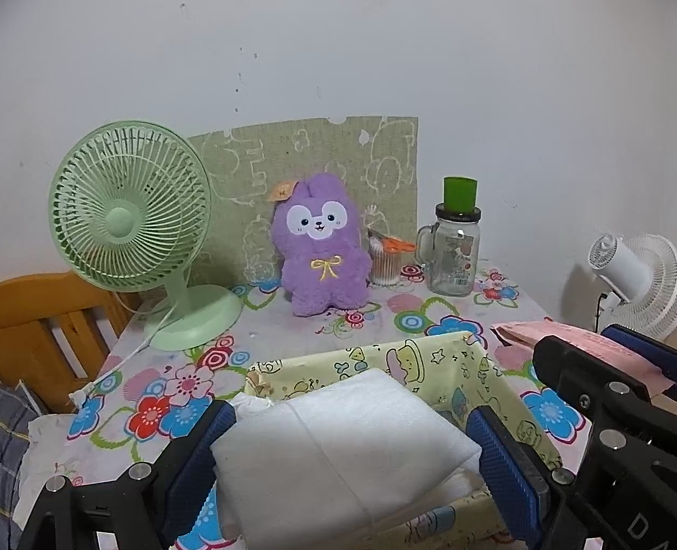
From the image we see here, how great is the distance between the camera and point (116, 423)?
301 millimetres

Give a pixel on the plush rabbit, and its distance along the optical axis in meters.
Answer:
[321, 246], 0.470 meters

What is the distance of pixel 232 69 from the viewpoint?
1.452 ft

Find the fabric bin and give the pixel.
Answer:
(453, 364)

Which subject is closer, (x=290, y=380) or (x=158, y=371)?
(x=290, y=380)

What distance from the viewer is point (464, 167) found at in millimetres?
565

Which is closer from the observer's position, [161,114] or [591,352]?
[591,352]

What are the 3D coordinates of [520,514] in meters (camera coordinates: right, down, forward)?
(0.045, 0.057, 0.055)

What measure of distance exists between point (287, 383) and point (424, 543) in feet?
0.539

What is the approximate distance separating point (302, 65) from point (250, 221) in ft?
0.932

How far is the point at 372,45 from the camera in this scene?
0.453m

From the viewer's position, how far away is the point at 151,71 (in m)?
0.413

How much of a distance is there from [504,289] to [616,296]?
33.8 cm

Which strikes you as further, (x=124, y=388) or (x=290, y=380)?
(x=124, y=388)

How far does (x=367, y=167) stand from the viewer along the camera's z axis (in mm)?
547

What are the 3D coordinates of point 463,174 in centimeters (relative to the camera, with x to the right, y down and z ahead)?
(23.2, -19.4, 57.0)

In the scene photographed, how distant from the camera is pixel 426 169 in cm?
55.9

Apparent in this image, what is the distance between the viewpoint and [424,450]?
3.49 inches

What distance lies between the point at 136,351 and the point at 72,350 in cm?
35.9

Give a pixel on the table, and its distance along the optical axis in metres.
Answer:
(292, 337), 0.444 metres

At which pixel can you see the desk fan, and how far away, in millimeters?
(131,220), 306 millimeters
